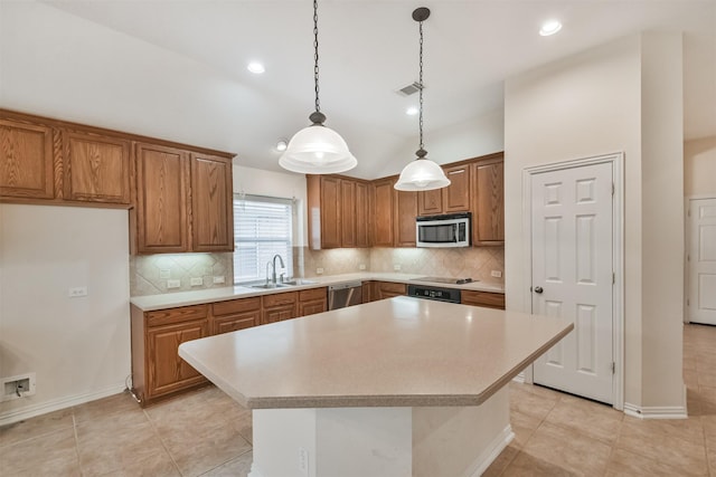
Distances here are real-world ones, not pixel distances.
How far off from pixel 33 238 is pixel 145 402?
173cm

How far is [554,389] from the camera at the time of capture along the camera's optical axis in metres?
2.95

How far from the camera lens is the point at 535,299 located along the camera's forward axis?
3.04 m

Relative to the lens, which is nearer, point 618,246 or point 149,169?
point 618,246

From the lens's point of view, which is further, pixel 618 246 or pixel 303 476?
pixel 618 246

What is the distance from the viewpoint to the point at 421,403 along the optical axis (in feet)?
3.43

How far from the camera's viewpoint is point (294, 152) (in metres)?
1.69

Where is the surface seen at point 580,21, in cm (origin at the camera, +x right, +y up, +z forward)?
(165, 161, 234)

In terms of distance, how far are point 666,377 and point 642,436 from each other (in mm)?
565

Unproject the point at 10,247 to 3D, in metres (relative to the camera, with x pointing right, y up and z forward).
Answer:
(-2.91, -0.07, 2.64)

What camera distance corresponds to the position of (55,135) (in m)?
2.66

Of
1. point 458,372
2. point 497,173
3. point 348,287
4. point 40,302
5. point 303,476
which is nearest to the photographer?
point 458,372

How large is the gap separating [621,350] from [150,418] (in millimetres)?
3937

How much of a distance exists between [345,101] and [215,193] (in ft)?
5.98

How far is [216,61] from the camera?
2.73m

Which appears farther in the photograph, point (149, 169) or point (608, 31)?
point (149, 169)

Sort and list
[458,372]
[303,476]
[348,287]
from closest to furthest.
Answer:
1. [458,372]
2. [303,476]
3. [348,287]

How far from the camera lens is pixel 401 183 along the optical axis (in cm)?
234

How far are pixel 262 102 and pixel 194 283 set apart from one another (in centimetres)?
218

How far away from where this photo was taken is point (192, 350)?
4.90 ft

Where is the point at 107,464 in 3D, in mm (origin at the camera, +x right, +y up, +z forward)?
(-1657, -1498, 2090)

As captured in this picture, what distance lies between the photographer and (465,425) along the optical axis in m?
1.80

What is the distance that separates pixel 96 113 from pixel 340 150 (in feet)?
8.38
